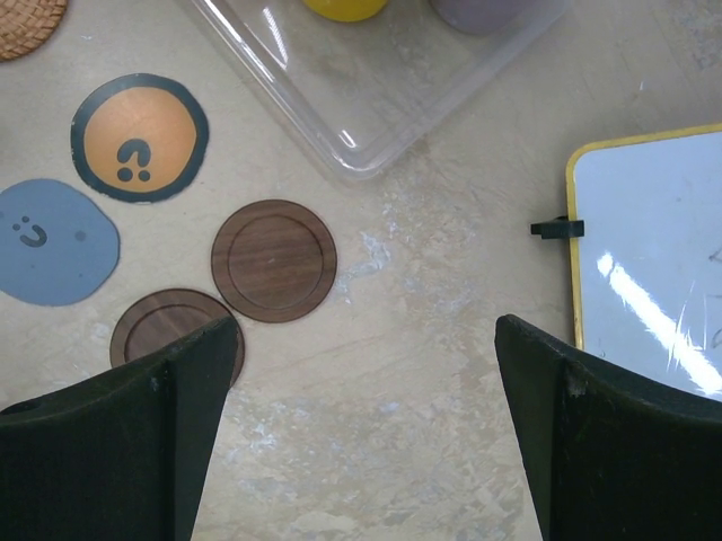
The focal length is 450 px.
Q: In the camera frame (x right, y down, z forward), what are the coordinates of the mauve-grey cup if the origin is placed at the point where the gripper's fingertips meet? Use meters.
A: 0.092, -0.206, 0.173
